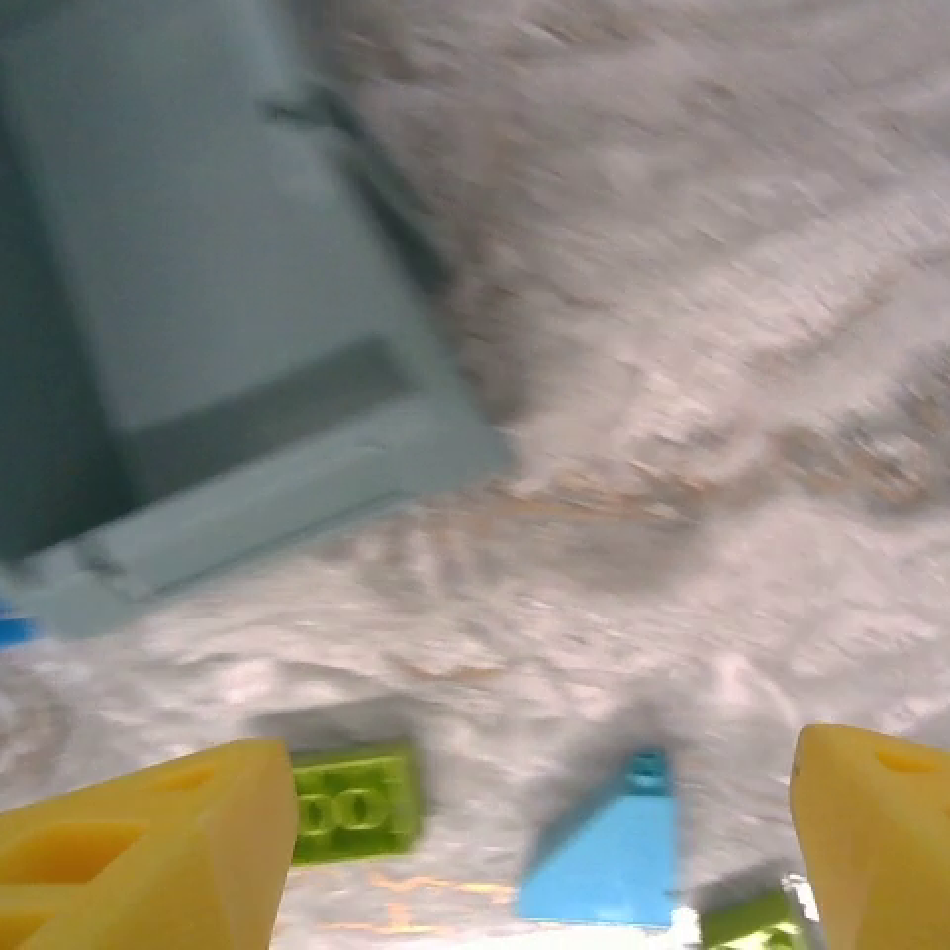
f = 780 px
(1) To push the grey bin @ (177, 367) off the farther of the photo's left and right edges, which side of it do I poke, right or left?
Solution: Left
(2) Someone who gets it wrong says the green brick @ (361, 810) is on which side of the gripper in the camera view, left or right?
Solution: Right
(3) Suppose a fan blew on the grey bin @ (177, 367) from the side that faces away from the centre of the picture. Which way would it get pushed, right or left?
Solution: Right
